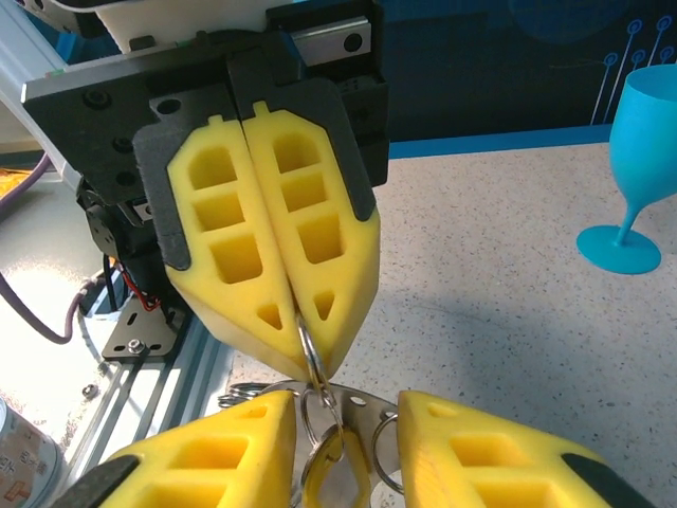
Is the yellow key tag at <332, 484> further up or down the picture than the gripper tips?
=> down
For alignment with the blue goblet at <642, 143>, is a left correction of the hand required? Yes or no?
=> no
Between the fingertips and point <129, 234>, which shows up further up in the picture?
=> point <129, 234>
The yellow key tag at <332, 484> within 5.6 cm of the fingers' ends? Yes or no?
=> yes
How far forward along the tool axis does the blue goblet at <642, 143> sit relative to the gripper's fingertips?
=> 25.6 cm
